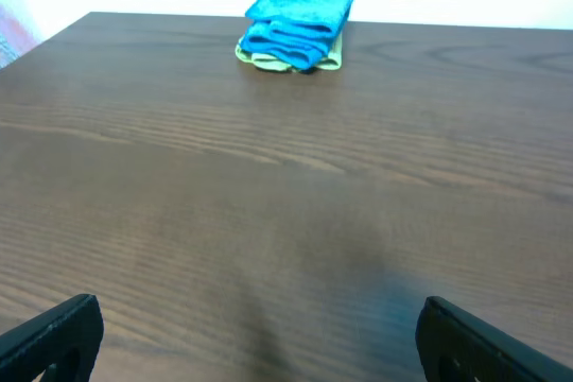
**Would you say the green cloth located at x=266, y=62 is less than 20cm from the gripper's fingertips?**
no

